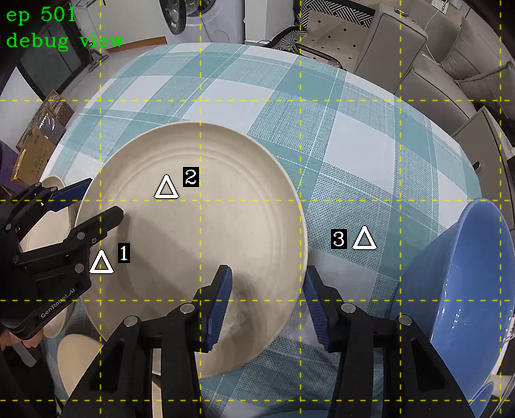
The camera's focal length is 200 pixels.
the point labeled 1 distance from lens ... 0.131 m.
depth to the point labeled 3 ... 0.150 m.
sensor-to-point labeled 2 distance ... 0.151 m.
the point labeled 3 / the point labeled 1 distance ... 0.235 m.
